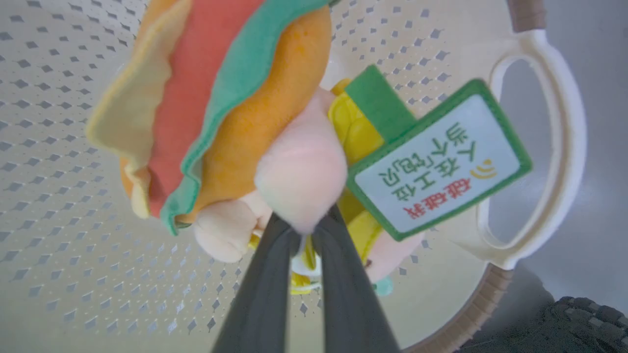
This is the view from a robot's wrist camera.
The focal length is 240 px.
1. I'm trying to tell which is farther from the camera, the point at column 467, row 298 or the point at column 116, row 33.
point at column 116, row 33
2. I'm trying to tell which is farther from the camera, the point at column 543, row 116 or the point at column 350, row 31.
point at column 543, row 116
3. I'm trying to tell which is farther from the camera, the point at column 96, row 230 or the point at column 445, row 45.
point at column 96, row 230
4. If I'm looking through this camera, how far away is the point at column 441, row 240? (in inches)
6.6
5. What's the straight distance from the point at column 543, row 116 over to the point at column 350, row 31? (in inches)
11.3
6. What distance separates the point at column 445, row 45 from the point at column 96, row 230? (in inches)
11.1
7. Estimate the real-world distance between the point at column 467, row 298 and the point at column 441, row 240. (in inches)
1.5
